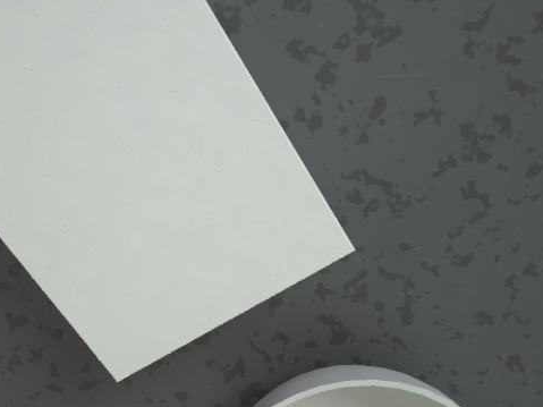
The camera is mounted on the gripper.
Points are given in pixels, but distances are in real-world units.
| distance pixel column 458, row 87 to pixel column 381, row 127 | 3.7 cm |
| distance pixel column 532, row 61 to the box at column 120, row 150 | 18.4 cm |
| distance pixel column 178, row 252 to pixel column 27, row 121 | 6.8 cm |
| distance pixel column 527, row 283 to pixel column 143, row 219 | 20.1 cm |
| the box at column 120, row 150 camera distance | 18.0 cm |
